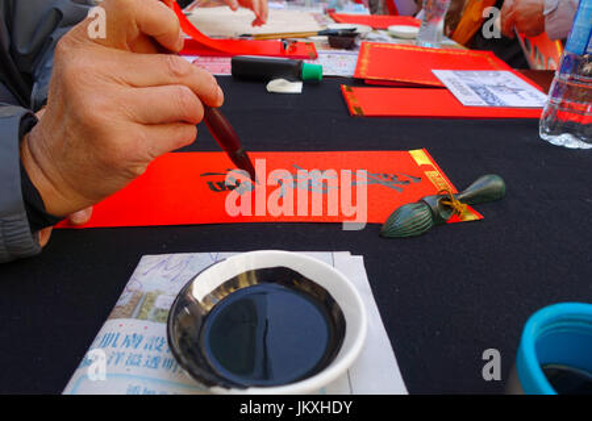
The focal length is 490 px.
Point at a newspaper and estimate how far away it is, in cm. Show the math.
Pixel: (150, 351)
Edges: (95, 338), (384, 333)
Span in the image = sqrt((384 - 95)^2 + (338 - 333)^2) = 289 px
Actual span ≈ 14.7 cm
Distance = focal length * actual span / span in the image = 490 * 14.7 / 289 = 24.9 cm
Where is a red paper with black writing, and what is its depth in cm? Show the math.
Pixel: (209, 190)
Edges: (59, 225), (446, 178)
Span in the image = sqrt((446 - 59)^2 + (225 - 178)^2) = 390 px
Actual span ≈ 30.8 cm
Distance = focal length * actual span / span in the image = 490 * 30.8 / 390 = 38.7 cm
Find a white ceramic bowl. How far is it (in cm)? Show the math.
Pixel: (307, 271)
Edges: (178, 297), (365, 326)
Span in the image = sqrt((365 - 178)^2 + (326 - 297)^2) = 189 px
Actual span ≈ 9.7 cm
Distance = focal length * actual span / span in the image = 490 * 9.7 / 189 = 25.1 cm
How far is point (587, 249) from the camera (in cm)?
33.2
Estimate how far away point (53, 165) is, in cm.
31.0
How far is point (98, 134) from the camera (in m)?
0.29
